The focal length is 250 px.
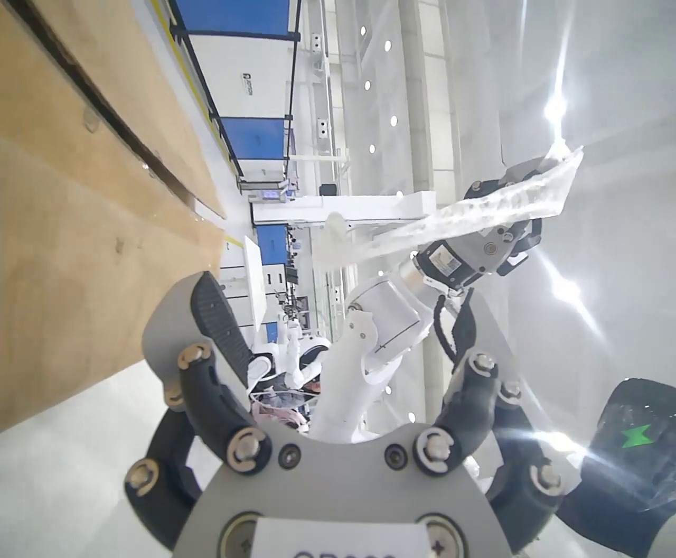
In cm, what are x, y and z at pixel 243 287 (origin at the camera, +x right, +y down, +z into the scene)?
(-111.5, 8.7, 277.3)

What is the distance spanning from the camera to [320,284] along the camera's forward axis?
10.89 m

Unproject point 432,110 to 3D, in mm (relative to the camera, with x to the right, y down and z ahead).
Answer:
(2660, -5136, 7475)

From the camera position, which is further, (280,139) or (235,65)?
(280,139)

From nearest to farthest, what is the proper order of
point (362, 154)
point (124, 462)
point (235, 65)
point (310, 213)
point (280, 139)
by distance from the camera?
point (124, 462), point (235, 65), point (280, 139), point (310, 213), point (362, 154)

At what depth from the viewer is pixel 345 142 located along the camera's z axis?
30.304 ft

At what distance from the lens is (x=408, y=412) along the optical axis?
1030.6 centimetres

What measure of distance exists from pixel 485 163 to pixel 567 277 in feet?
13.67

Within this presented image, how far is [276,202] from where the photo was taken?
7342 mm

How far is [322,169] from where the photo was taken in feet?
30.05

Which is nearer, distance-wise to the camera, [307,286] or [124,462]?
[124,462]

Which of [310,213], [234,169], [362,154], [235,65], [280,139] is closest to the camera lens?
[235,65]

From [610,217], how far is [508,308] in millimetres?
3366

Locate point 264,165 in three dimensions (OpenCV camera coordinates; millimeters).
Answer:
(-1671, -2367, 5181)

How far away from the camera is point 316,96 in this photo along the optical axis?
27.567ft

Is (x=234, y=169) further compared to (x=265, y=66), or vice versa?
(x=234, y=169)

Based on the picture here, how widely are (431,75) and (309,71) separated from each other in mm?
3952

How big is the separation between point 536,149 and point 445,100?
3196mm

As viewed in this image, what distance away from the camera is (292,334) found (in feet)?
5.69

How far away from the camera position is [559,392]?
5.87m

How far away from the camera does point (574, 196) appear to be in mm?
5209

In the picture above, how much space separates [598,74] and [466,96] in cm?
384.7

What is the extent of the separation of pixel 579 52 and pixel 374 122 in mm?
6087
